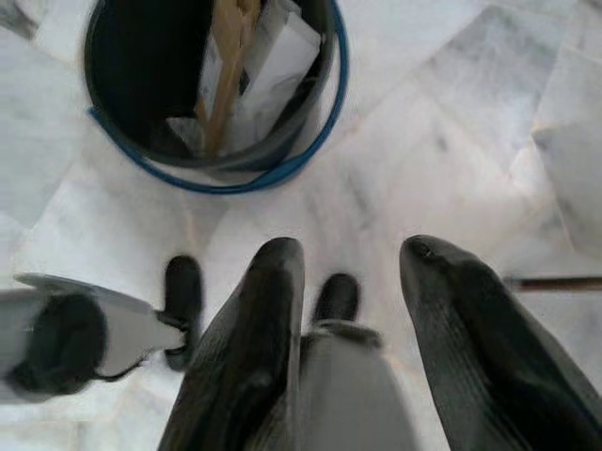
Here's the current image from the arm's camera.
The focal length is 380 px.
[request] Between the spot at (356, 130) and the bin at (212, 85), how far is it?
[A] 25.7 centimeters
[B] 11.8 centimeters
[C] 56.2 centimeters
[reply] A
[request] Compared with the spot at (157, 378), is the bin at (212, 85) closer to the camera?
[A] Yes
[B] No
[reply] A
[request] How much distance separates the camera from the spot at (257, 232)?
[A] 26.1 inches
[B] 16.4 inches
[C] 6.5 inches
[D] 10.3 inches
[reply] A
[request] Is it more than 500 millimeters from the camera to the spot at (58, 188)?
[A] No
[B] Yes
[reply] B
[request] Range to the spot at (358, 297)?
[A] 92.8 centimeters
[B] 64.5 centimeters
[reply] B
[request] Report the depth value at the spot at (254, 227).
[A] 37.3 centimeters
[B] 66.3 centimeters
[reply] B
